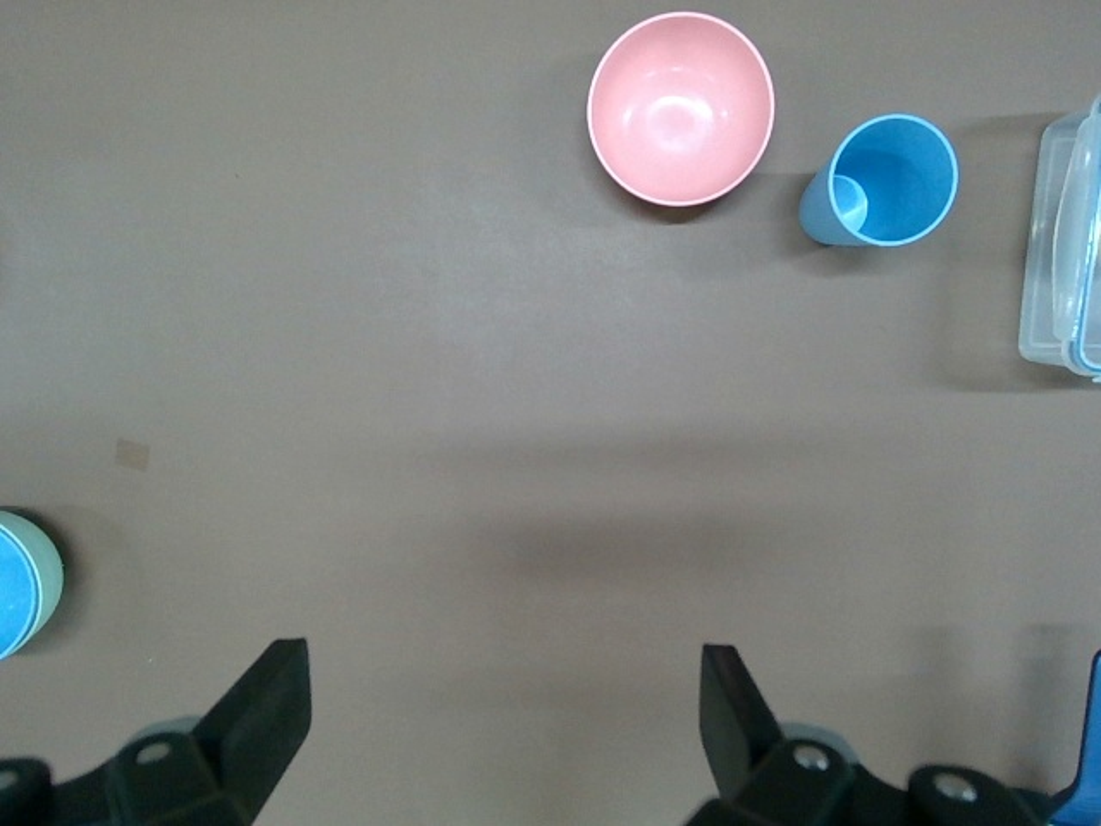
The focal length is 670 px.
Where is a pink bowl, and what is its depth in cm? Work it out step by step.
Location: (678, 109)
Edges: (587, 110), (775, 110)
Apparent size = 775 − 587 = 188 px
True size ≈ 13.6 cm
Depth = focal length × true size ÷ apparent size = 670 × 13.6 ÷ 188 = 48.5 cm
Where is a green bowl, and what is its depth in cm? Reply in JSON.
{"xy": [55, 582], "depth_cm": 57.2}
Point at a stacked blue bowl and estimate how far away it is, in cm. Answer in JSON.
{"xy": [14, 587], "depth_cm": 54.7}
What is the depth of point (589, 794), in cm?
60.9
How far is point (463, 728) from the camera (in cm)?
60.6
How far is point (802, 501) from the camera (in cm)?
56.7
